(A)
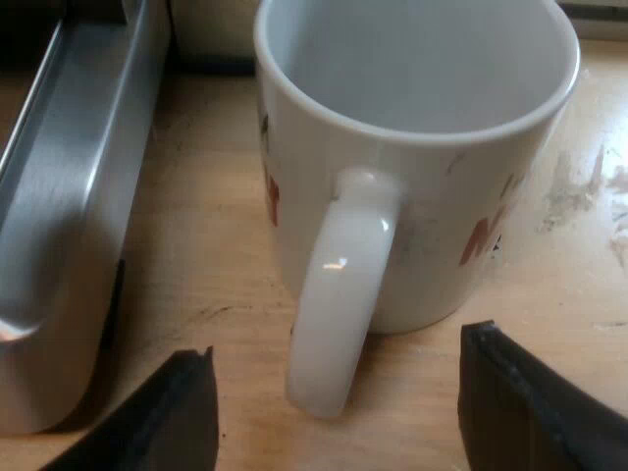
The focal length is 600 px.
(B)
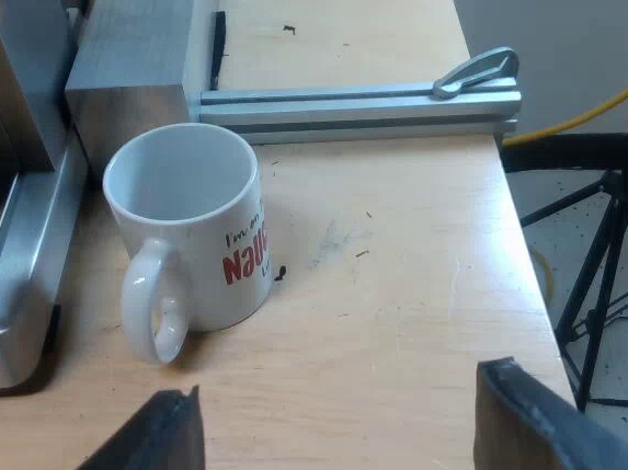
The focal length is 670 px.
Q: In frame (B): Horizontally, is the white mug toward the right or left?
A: Left
